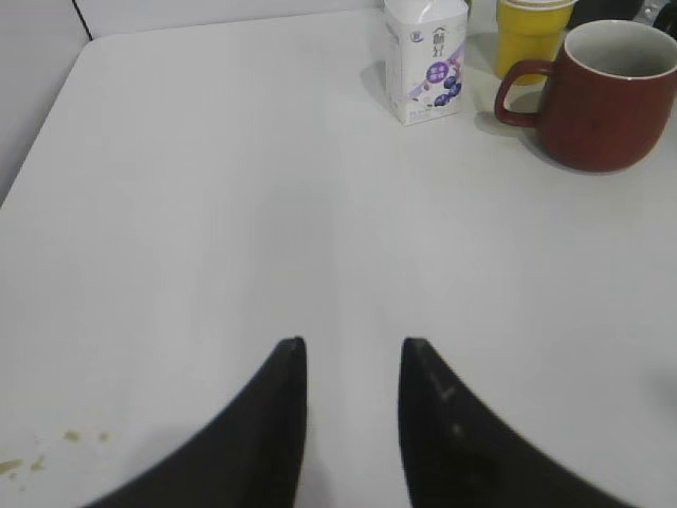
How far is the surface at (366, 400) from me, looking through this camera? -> 29.2 cm
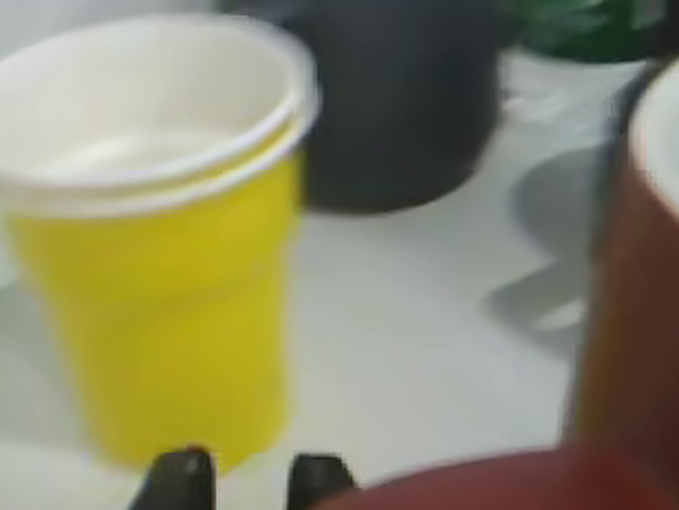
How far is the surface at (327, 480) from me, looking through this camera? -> 10.7 cm
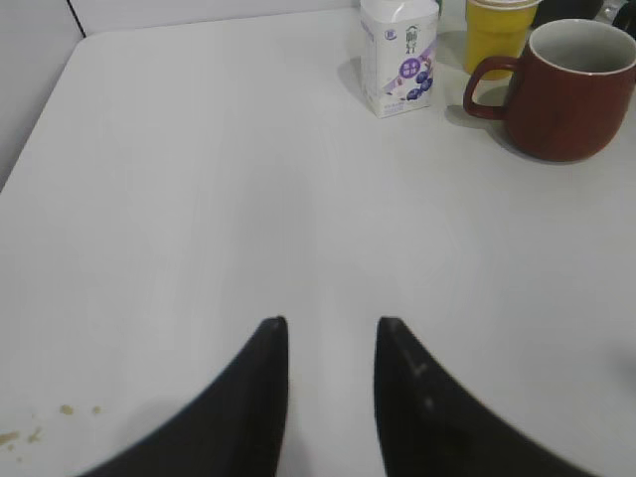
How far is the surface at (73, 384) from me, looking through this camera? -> 30.2 cm
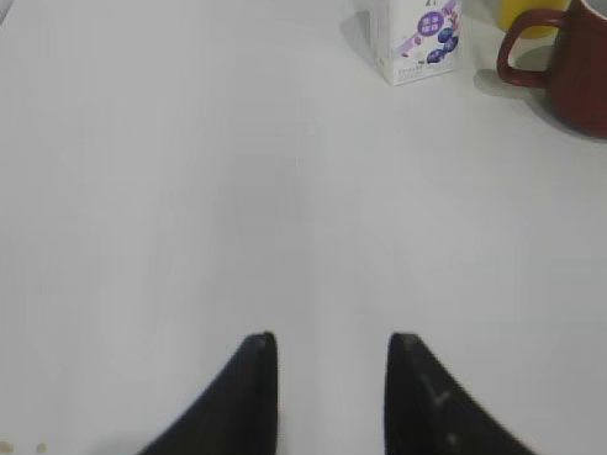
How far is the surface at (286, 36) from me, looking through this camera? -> 50.9 cm
